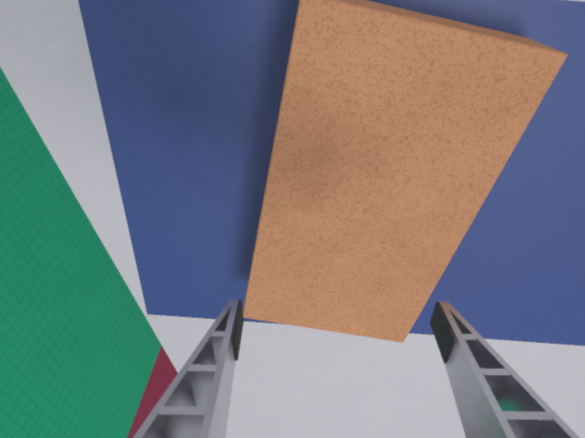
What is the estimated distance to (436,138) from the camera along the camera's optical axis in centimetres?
19.8

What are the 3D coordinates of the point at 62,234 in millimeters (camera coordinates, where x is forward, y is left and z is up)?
(692, 409, -27)

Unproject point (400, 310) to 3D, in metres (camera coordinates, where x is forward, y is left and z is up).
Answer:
(0.272, -0.076, -0.064)

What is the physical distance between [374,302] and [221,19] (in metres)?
0.199

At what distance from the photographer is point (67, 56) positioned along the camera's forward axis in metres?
0.223

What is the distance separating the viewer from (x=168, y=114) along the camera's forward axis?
23.9cm

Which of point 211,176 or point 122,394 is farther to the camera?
point 122,394

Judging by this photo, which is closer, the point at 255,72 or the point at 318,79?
the point at 318,79

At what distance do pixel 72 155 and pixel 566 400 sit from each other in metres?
0.506

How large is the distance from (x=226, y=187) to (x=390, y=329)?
0.157 m

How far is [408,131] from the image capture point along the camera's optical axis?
0.646ft

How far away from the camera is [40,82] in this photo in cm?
23.2

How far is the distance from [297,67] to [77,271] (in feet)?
2.262

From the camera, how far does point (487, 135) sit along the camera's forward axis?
0.645 ft

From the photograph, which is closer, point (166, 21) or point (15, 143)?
point (166, 21)

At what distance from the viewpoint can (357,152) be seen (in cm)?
20.5

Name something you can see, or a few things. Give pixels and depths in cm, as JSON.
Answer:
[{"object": "box", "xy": [383, 160], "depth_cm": 20.7}]

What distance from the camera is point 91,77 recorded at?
9.00 inches
